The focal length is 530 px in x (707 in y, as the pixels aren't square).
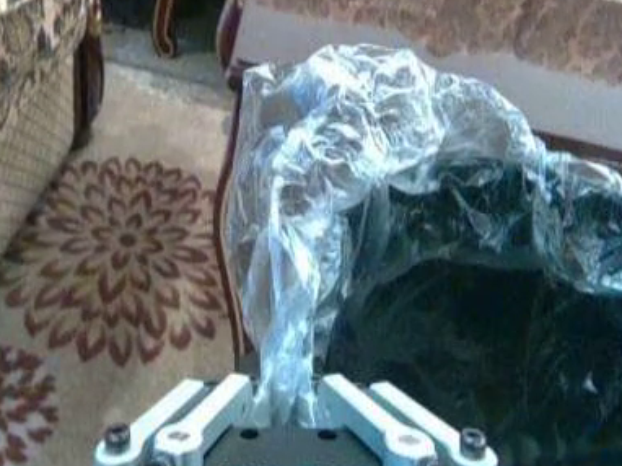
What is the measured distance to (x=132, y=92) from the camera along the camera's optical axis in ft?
5.433

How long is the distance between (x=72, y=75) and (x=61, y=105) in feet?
0.241

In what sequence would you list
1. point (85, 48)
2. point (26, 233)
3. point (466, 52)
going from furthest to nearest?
1. point (85, 48)
2. point (26, 233)
3. point (466, 52)

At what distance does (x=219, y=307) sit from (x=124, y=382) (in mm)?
243

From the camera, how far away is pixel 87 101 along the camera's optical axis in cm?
127.1

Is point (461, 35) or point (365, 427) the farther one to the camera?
point (461, 35)

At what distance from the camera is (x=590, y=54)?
38.75 inches

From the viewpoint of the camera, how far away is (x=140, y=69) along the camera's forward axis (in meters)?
1.799

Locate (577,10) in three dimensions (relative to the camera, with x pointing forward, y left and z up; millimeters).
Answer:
(1262, -608, 387)

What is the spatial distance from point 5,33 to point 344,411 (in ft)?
2.579

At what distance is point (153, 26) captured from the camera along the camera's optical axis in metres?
1.824

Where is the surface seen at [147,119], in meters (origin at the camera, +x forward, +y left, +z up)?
(1.556, 0.502, 0.263)

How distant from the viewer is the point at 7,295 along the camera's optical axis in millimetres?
970

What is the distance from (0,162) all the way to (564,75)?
0.951 metres

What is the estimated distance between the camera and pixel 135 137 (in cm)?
147.2

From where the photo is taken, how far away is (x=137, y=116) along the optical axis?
61.56 inches

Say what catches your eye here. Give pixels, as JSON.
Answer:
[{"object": "crinkly clear plastic liner", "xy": [373, 145]}]

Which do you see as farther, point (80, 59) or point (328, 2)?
point (80, 59)
